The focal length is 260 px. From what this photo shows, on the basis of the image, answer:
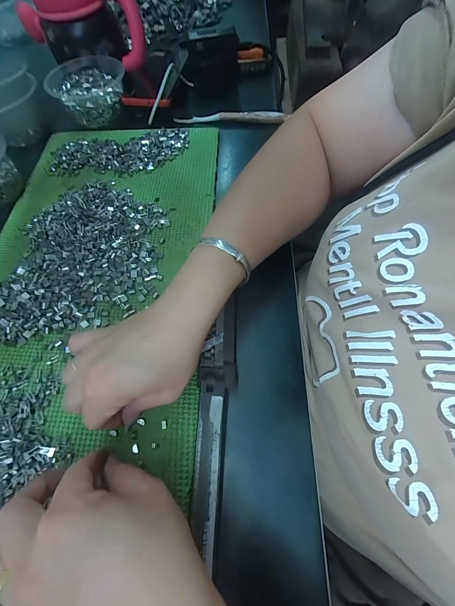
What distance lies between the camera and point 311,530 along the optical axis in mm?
189

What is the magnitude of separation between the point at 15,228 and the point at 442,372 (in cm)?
43.6

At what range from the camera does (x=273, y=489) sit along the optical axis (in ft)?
0.67

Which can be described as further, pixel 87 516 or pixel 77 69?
pixel 77 69

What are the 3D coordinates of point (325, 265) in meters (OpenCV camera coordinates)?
(0.073, -0.028, 0.191)

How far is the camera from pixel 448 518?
10.4 centimetres

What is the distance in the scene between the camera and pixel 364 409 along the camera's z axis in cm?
13.3

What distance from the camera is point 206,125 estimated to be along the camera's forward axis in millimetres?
402

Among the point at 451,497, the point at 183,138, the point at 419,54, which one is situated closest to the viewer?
the point at 451,497

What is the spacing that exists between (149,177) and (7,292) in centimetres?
21.7

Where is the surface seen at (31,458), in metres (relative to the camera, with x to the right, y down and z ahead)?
(-0.156, 0.124, 0.204)

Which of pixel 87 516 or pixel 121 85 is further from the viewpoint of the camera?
pixel 121 85

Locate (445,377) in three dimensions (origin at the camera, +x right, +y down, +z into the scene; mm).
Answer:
(105, 36, 123)

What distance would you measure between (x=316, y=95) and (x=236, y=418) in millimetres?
297

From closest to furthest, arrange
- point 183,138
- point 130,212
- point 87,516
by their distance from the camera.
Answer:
point 87,516 → point 130,212 → point 183,138

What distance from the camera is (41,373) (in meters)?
0.24

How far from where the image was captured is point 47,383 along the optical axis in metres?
0.23

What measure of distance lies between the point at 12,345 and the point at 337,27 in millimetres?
611

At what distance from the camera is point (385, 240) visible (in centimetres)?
15.9

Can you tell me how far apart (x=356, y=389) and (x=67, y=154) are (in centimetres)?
45.6

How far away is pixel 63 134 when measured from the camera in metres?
0.41

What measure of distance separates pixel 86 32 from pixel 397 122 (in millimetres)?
503
